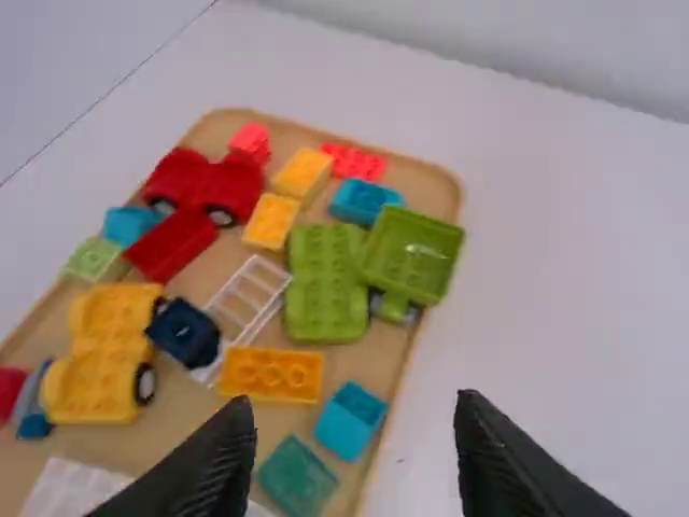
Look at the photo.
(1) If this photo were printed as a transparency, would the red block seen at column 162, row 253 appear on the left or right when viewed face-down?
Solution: Right
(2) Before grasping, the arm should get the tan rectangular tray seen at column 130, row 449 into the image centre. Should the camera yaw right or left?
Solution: Left
